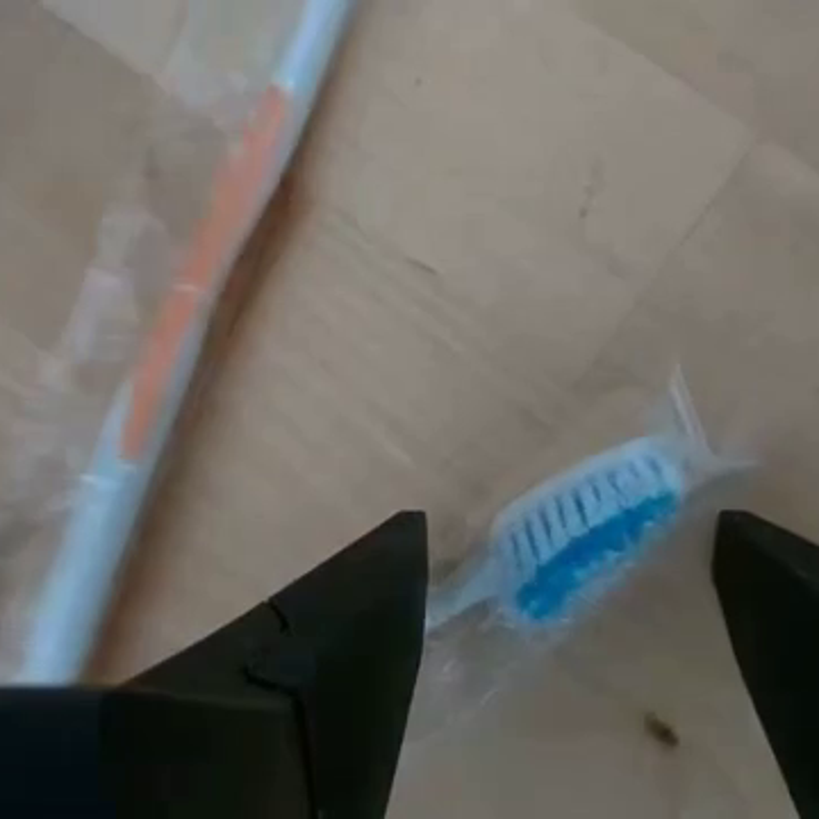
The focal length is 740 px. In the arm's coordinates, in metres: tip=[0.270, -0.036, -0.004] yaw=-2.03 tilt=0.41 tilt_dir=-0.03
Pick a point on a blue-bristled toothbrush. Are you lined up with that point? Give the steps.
Blue-bristled toothbrush: at (572, 531)
Going straight down, the gripper lands at: (572, 537)
Error right in the image ≈ 0.000 m
Error up in the image ≈ 0.001 m
Image right, in the arm's axes = (cos(yaw), sin(yaw)) = (cos(-2.03), sin(-2.03)) = (-0.443, -0.896)
Image up, in the arm's axes = (-sin(yaw), cos(yaw)) = (0.896, -0.443)
Move = error right × image right + error up × image up = 0.000 × (-0.443, -0.896) + 0.001 × (0.896, -0.443) = (0.001, 0.000) m
Target = tip + move = (0.270, -0.036) + (0.001, 0.000) = (0.271, -0.036) m
Distance to move = √(0.001² + 0.000²) = 0.001 m
Lined up (within 0.02 m)? 0.001 < 0.02, so yes
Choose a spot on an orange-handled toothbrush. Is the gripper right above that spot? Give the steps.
Orange-handled toothbrush: at (192, 271)
Going straight down, the gripper lands at: (572, 537)
Error right in the image ≈ -0.063 m
Error up in the image ≈ 0.041 m
Image right, in the arm's axes = (cos(yaw), sin(yaw)) = (cos(-2.03), sin(-2.03)) = (-0.443, -0.896)
Image up, in the arm's axes = (-sin(yaw), cos(yaw)) = (0.896, -0.443)
Move = error right × image right + error up × image up = -0.063 × (-0.443, -0.896) + 0.041 × (0.896, -0.443) = (0.065, 0.038) m
Target = tip + move = (0.270, -0.036) + (0.065, 0.038) = (0.335, 0.002) m
Distance to move = √(0.065² + 0.038²) = 0.075 m
Lined up (within 0.02 m)? 0.075 ≥ 0.02, so no
